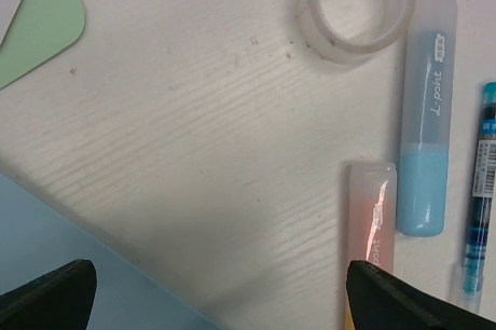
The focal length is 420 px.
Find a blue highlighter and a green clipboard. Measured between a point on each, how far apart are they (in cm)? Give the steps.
Blue highlighter: at (428, 90), depth ~ 20.1 cm
Green clipboard: at (46, 25), depth ~ 18.6 cm
Offset in the image plane ~ 17.8 cm
Depth offset = 20.1 - 18.6 = 1.5 cm
Straight-line distance = sqrt(offset in the image plane**2 + depth offset**2) = sqrt(17.8**2 + 1.5**2) = 17.9 cm
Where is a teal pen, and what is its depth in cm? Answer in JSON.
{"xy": [495, 90], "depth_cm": 21.5}
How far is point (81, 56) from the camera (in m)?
0.191
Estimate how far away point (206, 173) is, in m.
0.205
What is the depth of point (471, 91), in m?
0.219
